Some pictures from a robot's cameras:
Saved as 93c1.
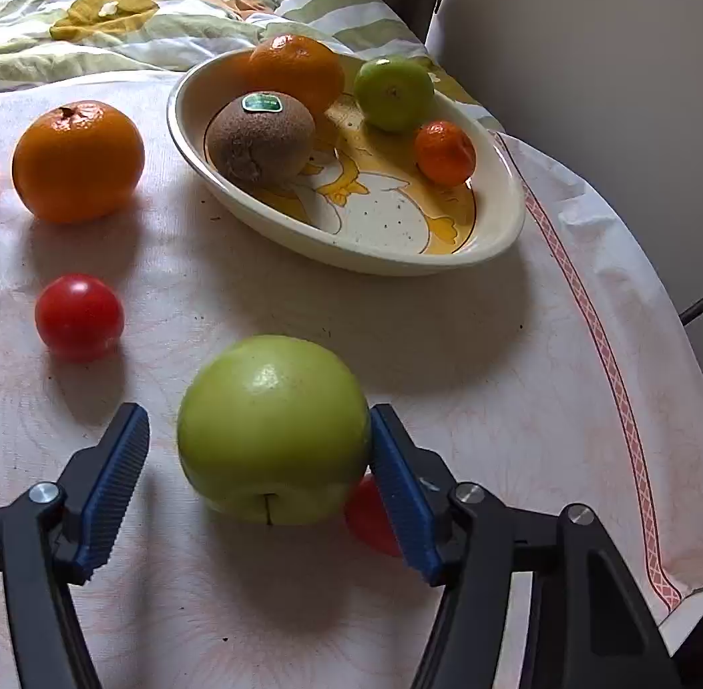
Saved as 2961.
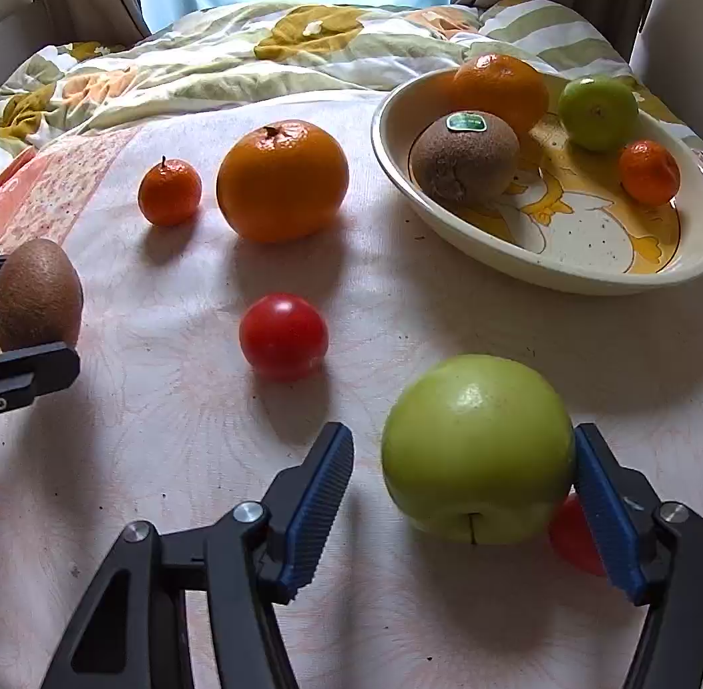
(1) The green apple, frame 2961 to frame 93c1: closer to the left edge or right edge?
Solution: left edge
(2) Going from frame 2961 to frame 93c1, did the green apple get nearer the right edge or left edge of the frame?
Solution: left edge
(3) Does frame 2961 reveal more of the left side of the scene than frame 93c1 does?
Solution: yes
